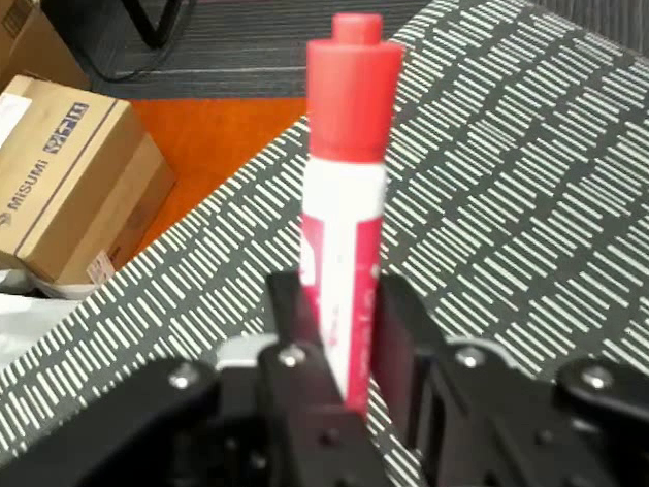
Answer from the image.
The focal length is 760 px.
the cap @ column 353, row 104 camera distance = 15.1 cm
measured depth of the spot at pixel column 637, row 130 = 46.0 cm
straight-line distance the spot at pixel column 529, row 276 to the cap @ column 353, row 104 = 29.9 cm
